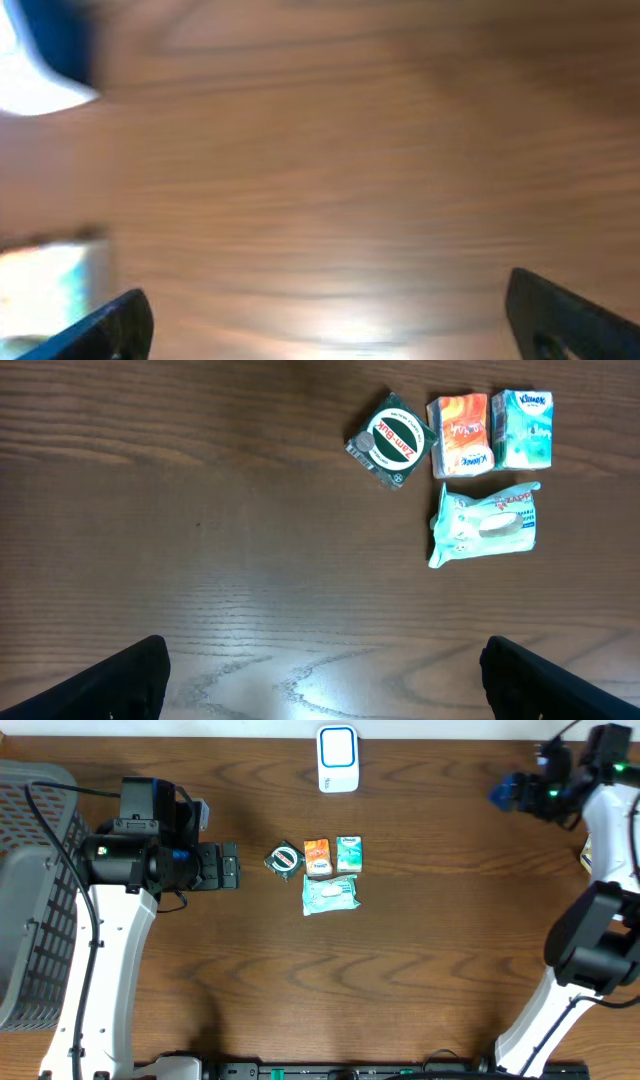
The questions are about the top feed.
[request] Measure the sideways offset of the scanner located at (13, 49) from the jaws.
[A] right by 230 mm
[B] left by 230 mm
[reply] [B]
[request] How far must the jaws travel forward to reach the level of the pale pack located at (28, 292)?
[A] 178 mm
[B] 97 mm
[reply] [A]
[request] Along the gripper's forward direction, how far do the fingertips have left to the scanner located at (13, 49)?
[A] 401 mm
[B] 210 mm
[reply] [B]
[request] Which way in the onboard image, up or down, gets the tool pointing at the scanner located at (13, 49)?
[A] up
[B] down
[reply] [A]
